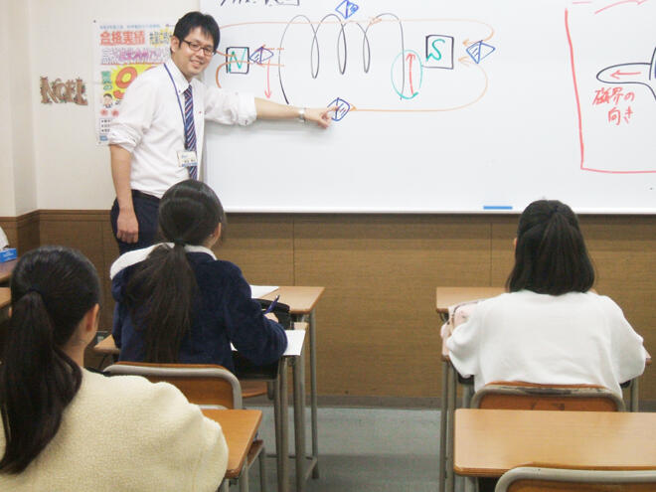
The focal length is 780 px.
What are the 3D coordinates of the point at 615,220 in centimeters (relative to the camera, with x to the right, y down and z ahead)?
(139, -13, 377)

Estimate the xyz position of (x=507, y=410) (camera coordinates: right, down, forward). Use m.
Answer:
(0.44, 0.40, 1.89)

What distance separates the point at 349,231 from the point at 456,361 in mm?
1685

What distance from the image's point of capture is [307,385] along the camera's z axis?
403cm

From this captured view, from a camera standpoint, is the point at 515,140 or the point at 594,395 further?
the point at 515,140

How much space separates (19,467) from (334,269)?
275 centimetres

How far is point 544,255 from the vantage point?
215 cm

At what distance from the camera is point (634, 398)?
2.53 meters

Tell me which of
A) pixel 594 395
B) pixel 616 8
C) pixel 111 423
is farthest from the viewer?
pixel 616 8

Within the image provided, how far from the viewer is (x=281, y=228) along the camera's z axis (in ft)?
12.9

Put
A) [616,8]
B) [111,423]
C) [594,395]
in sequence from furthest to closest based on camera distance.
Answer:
1. [616,8]
2. [594,395]
3. [111,423]

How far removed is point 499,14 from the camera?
12.0ft

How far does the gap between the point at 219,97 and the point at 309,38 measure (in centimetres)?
52

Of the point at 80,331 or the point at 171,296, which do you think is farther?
the point at 171,296

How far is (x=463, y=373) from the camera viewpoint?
226 cm

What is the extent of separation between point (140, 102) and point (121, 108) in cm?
10

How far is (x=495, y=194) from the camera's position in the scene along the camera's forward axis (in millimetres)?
3758

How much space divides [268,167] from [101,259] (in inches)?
40.4

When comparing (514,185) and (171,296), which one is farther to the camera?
(514,185)

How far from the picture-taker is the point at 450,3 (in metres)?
3.65

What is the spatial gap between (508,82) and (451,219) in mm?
700

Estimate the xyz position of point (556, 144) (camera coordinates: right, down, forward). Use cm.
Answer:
(108, -48, 370)

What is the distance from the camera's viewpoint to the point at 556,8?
11.8ft
